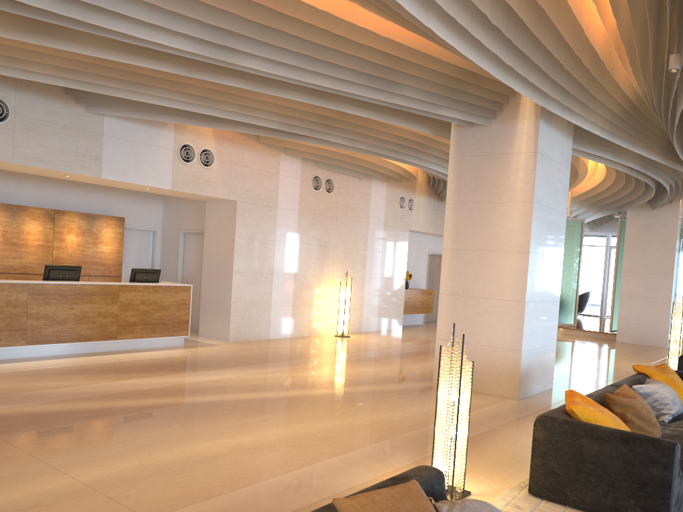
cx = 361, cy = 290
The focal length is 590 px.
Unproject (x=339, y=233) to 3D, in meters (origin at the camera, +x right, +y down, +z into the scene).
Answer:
(-0.49, -1.26, 13.17)

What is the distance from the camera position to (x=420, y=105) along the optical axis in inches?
282

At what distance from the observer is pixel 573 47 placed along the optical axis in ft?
19.1

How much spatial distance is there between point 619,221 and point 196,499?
15064mm

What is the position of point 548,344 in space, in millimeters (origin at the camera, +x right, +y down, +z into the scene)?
(2585, 751, 8194)

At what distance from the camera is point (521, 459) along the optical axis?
506 cm

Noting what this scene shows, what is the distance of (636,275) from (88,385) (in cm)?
1367

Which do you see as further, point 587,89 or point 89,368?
point 89,368

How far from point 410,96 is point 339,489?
15.4 feet

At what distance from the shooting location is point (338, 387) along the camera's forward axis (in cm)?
757

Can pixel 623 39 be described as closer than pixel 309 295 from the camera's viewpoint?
Yes

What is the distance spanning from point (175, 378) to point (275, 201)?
5.06 m

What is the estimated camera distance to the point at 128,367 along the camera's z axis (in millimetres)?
7905

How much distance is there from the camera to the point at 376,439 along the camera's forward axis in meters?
5.36

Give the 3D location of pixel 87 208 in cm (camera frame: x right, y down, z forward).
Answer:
(-523, -156, 1125)

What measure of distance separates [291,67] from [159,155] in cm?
407

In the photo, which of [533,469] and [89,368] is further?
[89,368]

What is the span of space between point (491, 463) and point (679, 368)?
5.18m

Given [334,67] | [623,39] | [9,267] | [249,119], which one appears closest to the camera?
[623,39]

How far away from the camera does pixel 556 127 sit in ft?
25.6

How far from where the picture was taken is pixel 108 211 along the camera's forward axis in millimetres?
11589

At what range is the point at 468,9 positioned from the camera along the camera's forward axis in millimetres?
4913

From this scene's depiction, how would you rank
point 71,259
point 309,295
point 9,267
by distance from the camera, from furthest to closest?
point 309,295
point 71,259
point 9,267
